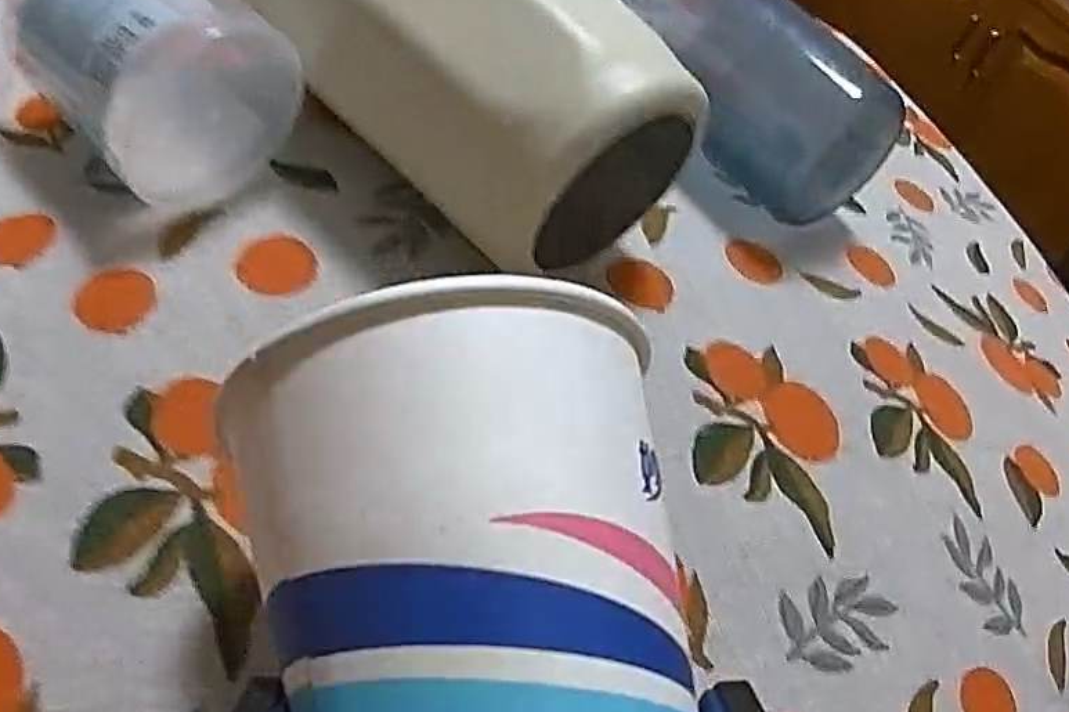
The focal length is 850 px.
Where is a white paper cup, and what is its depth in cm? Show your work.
Pixel: (445, 456)
Endpoints: (283, 669), (679, 615)
Span in pixels = √((679 - 283)² + (669 - 615)²) = 400 px
True span ≈ 4.9 cm
Depth = focal length × true span / span in pixels = 850 × 4.9 / 400 = 10.4 cm
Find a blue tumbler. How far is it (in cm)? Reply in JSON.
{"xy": [806, 119], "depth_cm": 23.3}
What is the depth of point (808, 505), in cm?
20.3
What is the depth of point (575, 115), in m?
0.167
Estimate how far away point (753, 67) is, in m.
0.240
